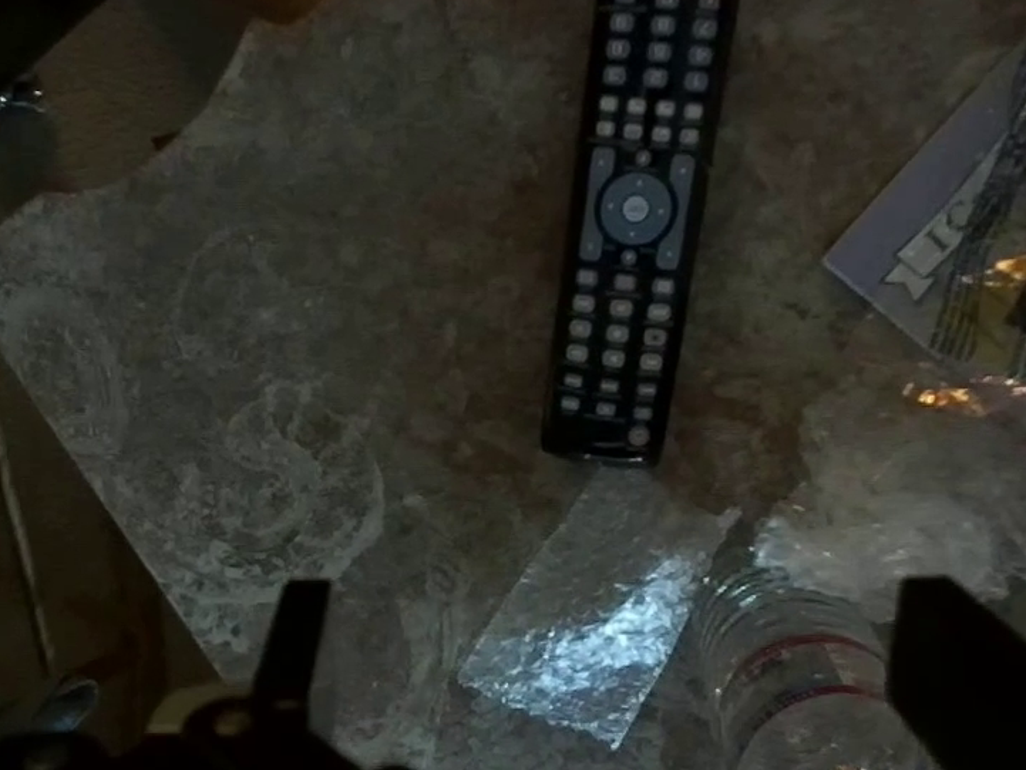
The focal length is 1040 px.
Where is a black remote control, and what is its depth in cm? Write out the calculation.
Position in the image: (666, 6)
Opposite edges: (572, 195), (701, 214)
Span in the image = sqrt((701 - 572)^2 + (214 - 195)^2) = 130 px
Actual span ≈ 4.5 cm
Depth = focal length * actual span / span in the image = 1040 * 4.5 / 130 = 36.0 cm
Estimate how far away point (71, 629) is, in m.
1.111
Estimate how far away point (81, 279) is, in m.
0.444
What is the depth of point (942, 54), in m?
0.358
